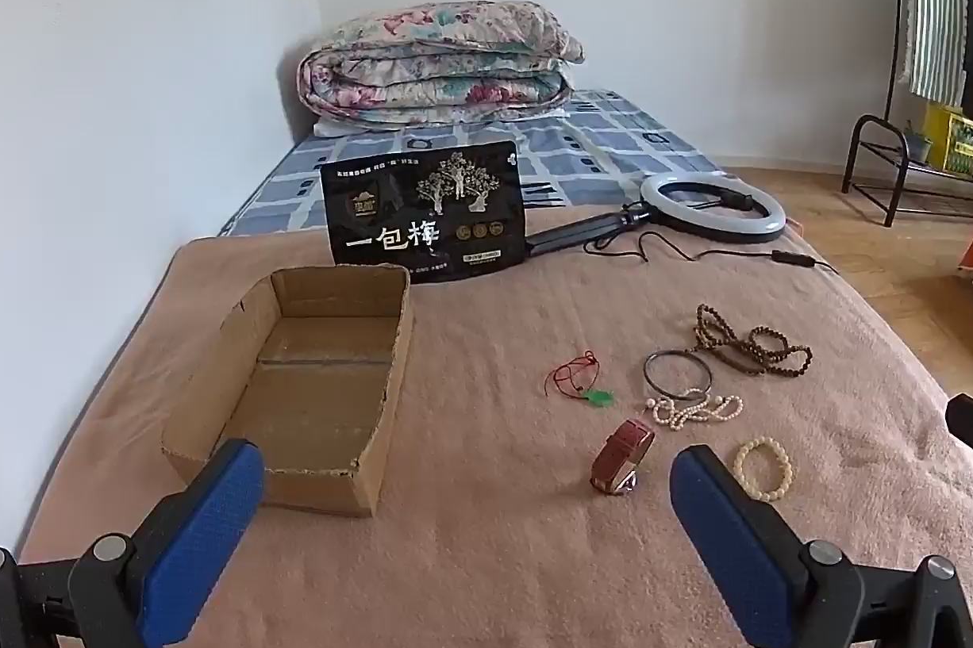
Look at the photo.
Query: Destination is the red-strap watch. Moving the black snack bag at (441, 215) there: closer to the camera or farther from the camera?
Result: closer
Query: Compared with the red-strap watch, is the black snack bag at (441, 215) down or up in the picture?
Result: up
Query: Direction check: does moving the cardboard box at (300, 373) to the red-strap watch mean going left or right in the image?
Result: right
